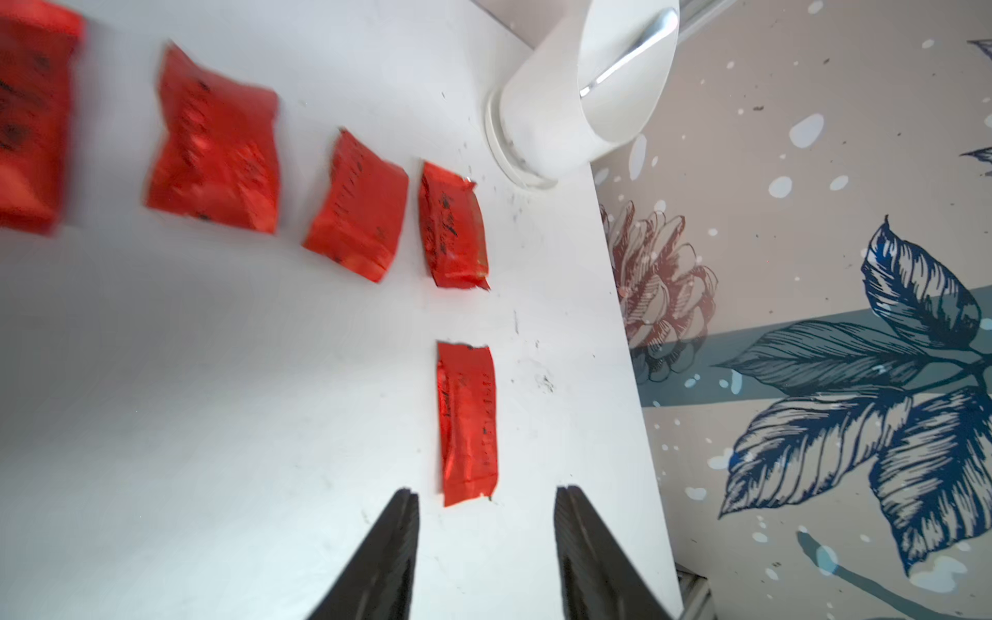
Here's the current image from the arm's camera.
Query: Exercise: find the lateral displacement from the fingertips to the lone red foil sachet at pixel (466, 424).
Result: I'd say 18 mm to the left.
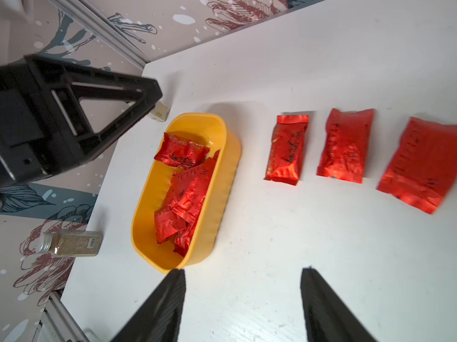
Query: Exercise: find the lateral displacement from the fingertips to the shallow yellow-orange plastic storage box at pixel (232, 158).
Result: I'd say 16 mm to the left.
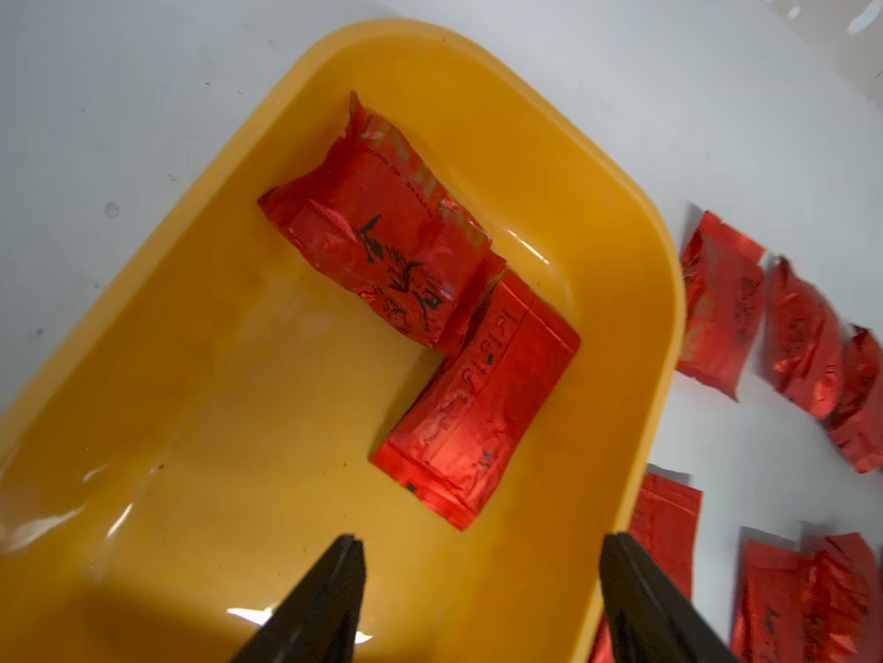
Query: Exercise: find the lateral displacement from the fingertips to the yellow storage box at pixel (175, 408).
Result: I'd say 113 mm to the left.
